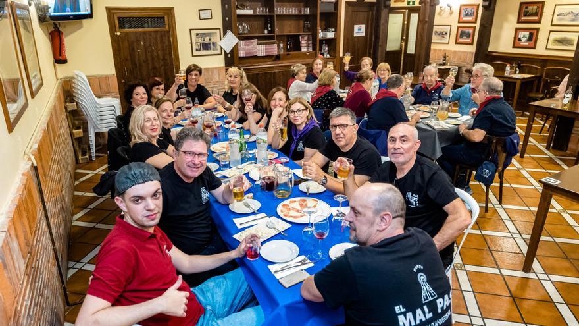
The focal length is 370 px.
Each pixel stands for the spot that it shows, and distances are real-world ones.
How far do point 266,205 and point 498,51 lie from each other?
29.1ft

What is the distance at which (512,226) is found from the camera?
12.6ft

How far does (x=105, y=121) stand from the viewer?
578 cm

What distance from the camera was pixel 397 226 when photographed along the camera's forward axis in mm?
1634

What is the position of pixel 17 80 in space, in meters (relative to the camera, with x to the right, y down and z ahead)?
(-1.77, -0.53, 2.40)

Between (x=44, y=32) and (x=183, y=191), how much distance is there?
14.5 feet

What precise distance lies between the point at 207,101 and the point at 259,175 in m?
2.93

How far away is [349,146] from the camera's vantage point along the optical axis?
2.86 metres

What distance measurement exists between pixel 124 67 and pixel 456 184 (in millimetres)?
5572

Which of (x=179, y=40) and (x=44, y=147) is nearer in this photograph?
(x=44, y=147)

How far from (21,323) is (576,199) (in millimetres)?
3393

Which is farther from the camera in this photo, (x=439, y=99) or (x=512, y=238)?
(x=439, y=99)

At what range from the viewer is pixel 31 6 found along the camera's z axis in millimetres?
4309

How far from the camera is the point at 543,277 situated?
309 centimetres

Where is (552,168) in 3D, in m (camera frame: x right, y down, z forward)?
(3.81, 0.08, 5.36)

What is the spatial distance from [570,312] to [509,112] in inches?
80.3

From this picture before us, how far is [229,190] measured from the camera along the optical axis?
2.49 meters

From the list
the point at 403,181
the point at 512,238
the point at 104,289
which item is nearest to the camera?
the point at 104,289

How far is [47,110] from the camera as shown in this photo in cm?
363

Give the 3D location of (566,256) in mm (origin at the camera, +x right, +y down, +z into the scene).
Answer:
(2531, 853, 3373)

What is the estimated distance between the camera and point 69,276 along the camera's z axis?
3.11 meters

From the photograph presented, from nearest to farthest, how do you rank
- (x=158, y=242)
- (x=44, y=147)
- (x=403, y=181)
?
(x=158, y=242), (x=403, y=181), (x=44, y=147)

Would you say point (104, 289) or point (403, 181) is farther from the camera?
point (403, 181)
